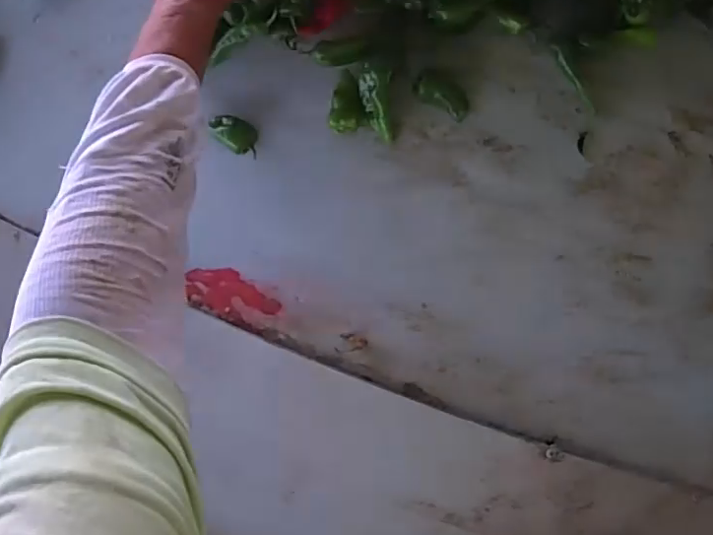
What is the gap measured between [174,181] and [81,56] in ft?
0.812

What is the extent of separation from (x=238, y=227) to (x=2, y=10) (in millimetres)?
320

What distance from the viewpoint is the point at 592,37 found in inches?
16.17

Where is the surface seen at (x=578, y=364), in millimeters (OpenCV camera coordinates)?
(167, 73, 429)

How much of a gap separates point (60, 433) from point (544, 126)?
1.237 ft

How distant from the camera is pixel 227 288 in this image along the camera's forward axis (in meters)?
0.451

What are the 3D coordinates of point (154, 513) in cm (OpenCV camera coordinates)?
(-7.5, 9.1, 20.2)

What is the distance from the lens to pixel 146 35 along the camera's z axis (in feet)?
1.062

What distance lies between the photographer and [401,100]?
433 mm

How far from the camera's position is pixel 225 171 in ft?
1.454

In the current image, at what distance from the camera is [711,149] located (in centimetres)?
41.5

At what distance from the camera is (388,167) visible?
1.433 ft

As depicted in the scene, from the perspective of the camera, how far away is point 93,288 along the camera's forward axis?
9.94 inches

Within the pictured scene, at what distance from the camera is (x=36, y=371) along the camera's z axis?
221 mm

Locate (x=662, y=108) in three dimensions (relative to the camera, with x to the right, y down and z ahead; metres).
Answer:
(0.241, -0.126, 0.421)
